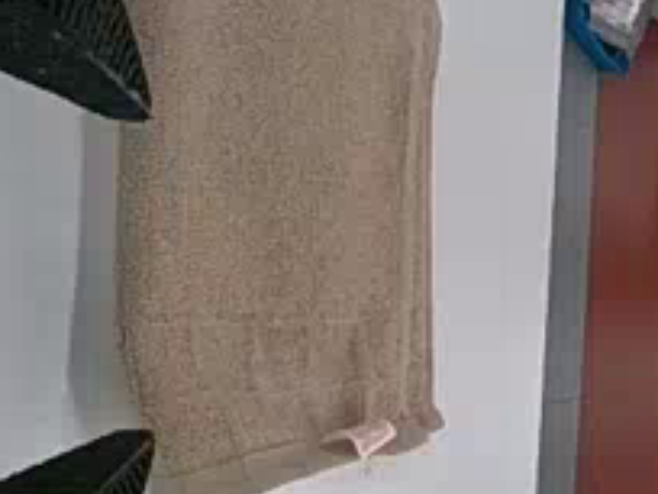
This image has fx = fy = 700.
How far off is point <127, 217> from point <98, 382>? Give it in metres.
0.061
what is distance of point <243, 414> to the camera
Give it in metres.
0.283
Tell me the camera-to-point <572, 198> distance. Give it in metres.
2.021
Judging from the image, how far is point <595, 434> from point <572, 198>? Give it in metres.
0.765
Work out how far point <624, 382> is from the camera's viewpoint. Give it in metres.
2.272
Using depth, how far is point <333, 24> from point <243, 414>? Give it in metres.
0.178
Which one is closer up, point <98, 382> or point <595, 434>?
point <98, 382>
